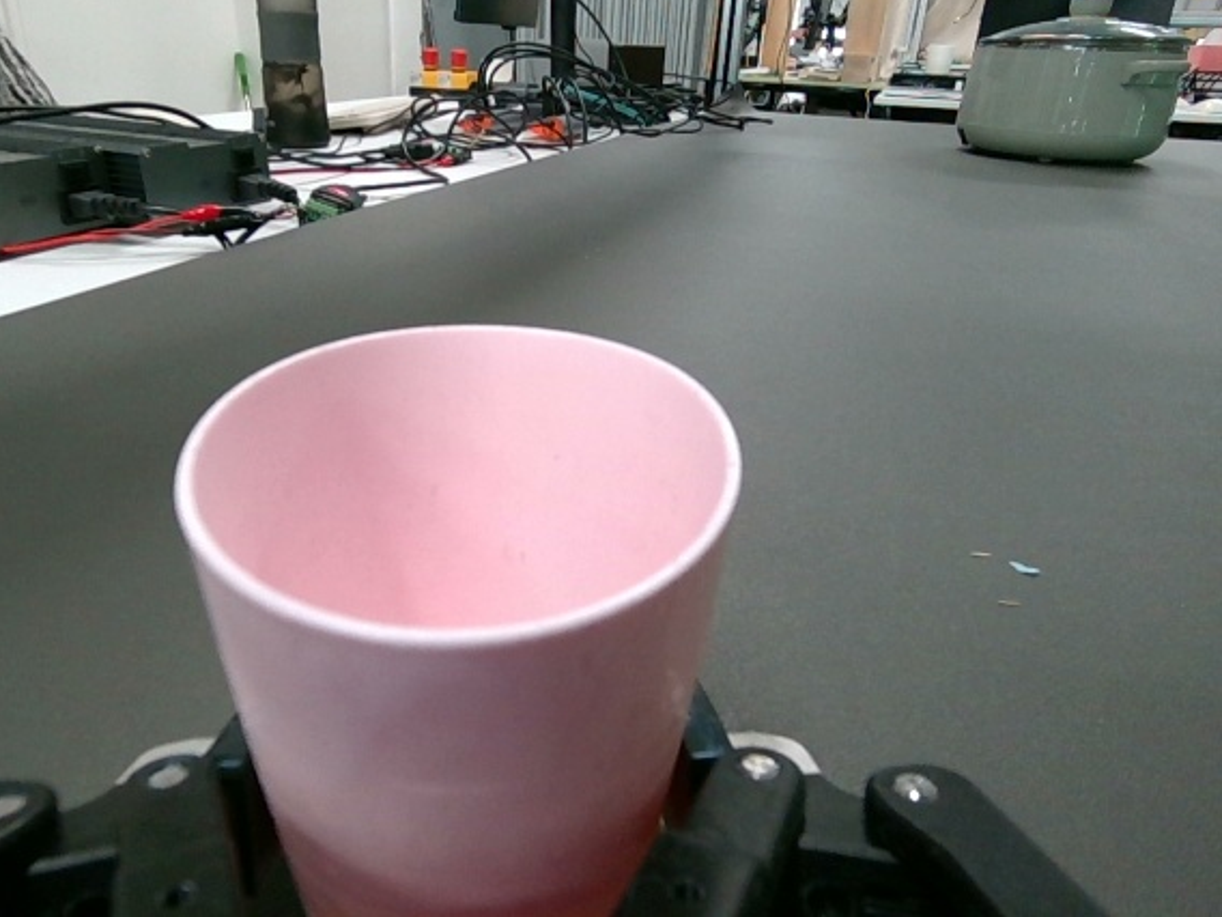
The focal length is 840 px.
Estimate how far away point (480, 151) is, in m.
1.03
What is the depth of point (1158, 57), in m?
0.96
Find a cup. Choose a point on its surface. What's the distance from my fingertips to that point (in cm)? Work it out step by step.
Where the fingertips would meet: at (488, 724), depth ≈ 16.4 cm
Cup: at (455, 530), depth ≈ 14.8 cm
Ahead = object depth − fingertip depth = 14.8 − 16.4 = -1.6 cm
Right of the fingertips ≈ -0.5 cm
Down from the fingertips ≈ -4.1 cm
Straight-line distance = √(ahead² + right² + down²) = √((-1.6)² + (-0.5)² + (-4.1)²) = 4.4 cm
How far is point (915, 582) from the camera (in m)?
0.22
